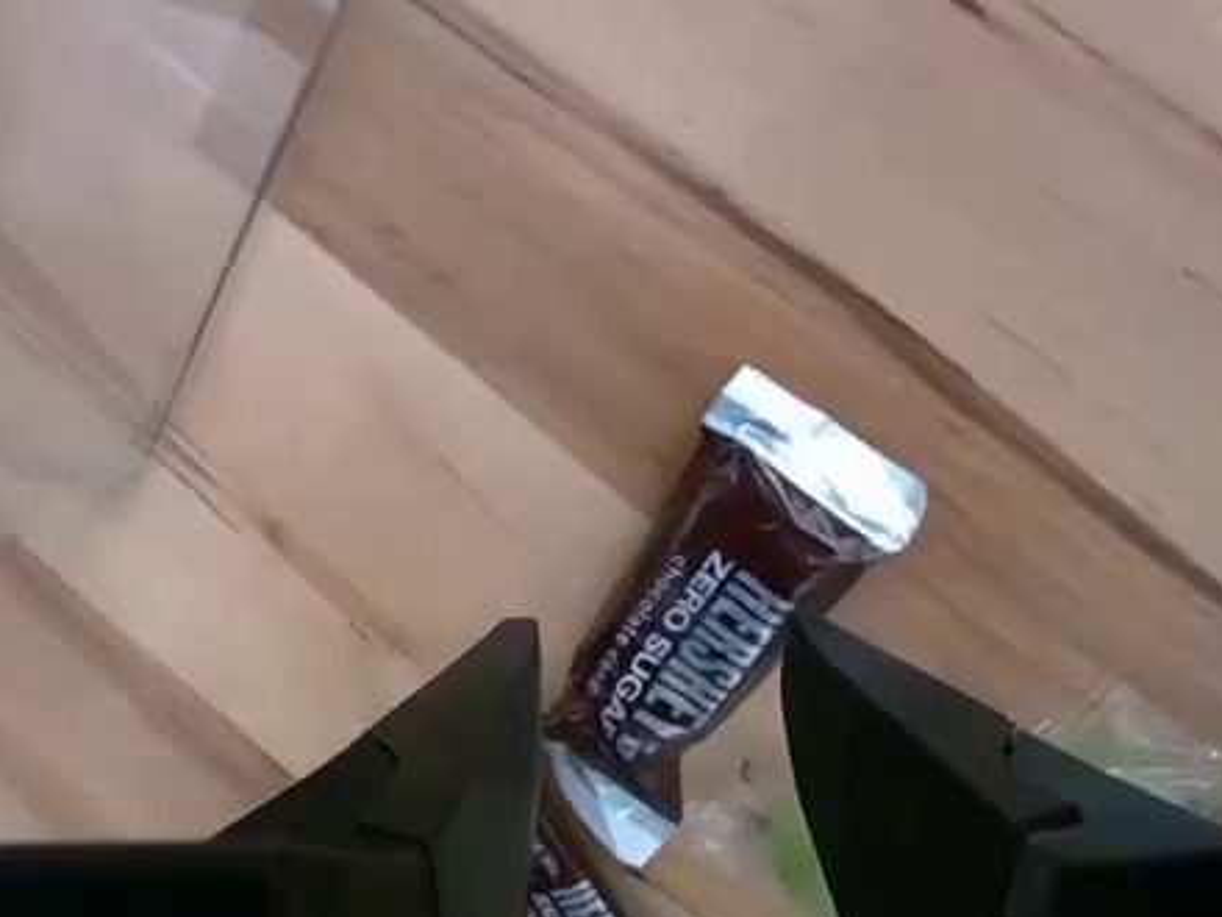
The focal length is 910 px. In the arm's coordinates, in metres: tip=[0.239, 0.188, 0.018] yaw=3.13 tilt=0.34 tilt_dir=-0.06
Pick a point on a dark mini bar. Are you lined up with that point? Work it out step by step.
Dark mini bar: at (737, 637)
Going straight down, the gripper lands at: (709, 600)
Gap right in the image: about 0.004 m
Gap up in the image: about -0.005 m
Image right, in the arm's axes = (cos(yaw), sin(yaw)) = (cos(3.13), sin(3.13)) = (-1.000, 0.012)
Image up, in the arm's axes = (-sin(yaw), cos(yaw)) = (-0.012, -1.000)
Move = gap right * image right + gap up * image up = 0.004 * (-1.000, 0.012) + (-0.005) * (-0.012, -1.000) = (-0.004, 0.005) m
Goal = tip + move = (0.239, 0.188) + (-0.004, 0.005) = (0.235, 0.193) m
Distance to move = sqrt((-0.004)^2 + 0.005^2) = 0.006 m
Lined up (within 0.02 m)? 0.006 < 0.02, so yes
